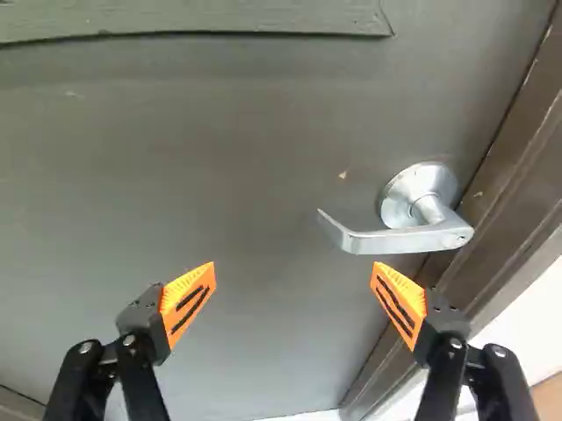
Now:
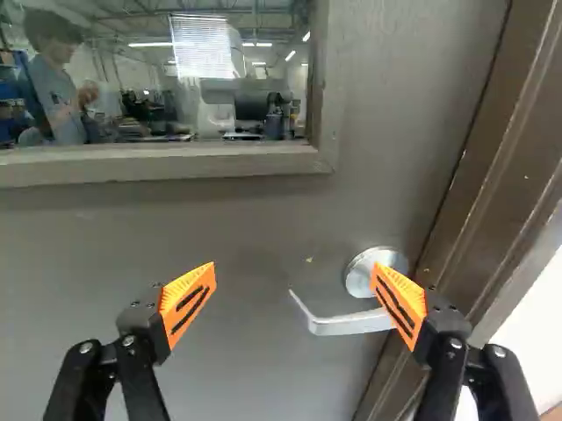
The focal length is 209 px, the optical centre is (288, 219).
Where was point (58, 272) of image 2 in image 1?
[50, 174]
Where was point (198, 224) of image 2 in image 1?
[213, 112]
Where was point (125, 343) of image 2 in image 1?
on the gripper
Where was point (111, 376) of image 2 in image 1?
on the gripper
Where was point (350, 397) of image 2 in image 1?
[362, 344]
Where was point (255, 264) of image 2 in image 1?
[279, 177]
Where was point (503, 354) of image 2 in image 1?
on the gripper
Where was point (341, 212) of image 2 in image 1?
[389, 109]
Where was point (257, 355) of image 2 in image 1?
[274, 292]
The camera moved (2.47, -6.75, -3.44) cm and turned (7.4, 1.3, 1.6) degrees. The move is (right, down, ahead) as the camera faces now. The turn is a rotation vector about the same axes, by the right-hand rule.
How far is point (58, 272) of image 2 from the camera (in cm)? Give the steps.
Same point in image 1: (50, 174)
Lens distortion: too large to triangulate
Depth: about 21.6 cm
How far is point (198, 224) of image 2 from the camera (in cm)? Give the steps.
Same point in image 1: (213, 112)
Lens distortion: small
With the camera's turn undone = (213, 112) rotated by (-7.4, -1.3, -1.6) degrees = (209, 145)
Shift in y = 145 - 224 = -79 px
Pixels from centre = 145 - 219 = -74 px
Depth = (focal length * move down - pixels from centre * move ahead) / shift = (209 * (-6.75) - (-74) * (-3.44)) / (-79) = (-1410.75 - 254.56) / (-79) = -1665.31 / (-79) = 21.1 cm
